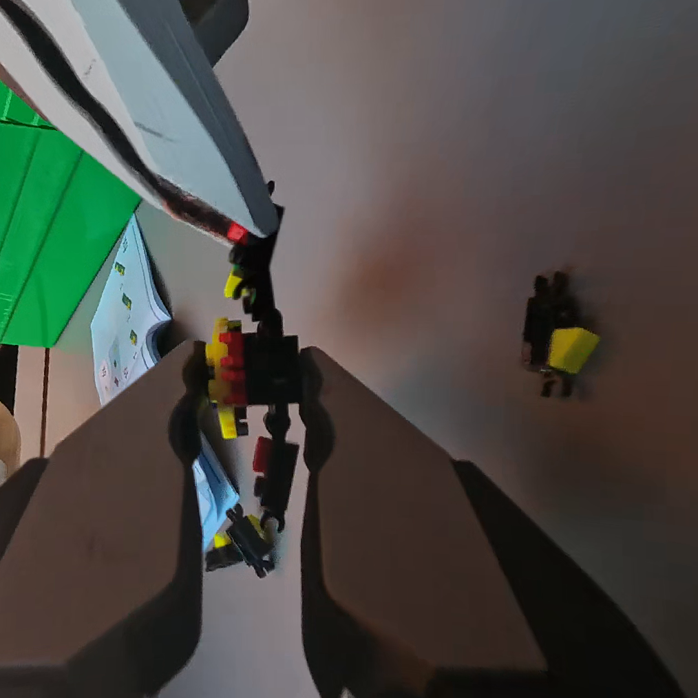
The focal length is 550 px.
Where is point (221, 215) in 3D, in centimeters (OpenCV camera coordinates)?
(-2.9, -2.9, 12.3)

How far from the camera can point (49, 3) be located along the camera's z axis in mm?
98

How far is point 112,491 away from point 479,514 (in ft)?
0.186

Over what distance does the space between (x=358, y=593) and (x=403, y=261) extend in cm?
12.4

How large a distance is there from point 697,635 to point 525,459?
4.4cm

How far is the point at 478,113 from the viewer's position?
16.9 cm

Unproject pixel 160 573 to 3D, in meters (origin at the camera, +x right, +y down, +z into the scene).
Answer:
(-0.025, 0.030, 0.068)

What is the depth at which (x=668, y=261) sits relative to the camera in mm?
124

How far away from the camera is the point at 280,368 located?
0.415 feet

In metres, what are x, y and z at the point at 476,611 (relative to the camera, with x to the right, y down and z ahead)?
(0.015, 0.034, 0.071)

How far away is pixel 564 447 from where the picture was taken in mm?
130

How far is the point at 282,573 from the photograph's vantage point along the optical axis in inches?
7.53

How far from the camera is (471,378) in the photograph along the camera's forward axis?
0.497 feet

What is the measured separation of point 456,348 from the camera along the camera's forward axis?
0.157 m

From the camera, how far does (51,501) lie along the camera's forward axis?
7.7cm
